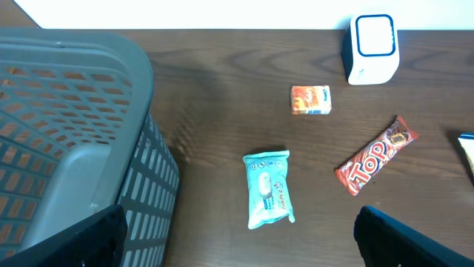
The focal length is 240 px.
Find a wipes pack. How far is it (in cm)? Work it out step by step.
Position in the image: (270, 208)
Edge pixels: (265, 152), (271, 222)
Size in the image = sqrt((271 - 265)^2 + (222 - 152)^2) = 70 px
Real size ≈ 11.9 cm
Distance = focal length * real size / size in the image = 240 * 11.9 / 70 = 40.8 cm
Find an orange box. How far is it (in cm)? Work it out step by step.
Position in the image: (309, 96)
Edge pixels: (291, 99), (330, 99)
Size in the image = 330 - 291 = 39 px
Real size ≈ 7.6 cm
Distance = focal length * real size / size in the image = 240 * 7.6 / 39 = 46.8 cm
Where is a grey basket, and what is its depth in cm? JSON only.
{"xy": [86, 159], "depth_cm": 46.0}
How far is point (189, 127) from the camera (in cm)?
49.8
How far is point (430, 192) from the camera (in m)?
0.418
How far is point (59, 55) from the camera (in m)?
0.237
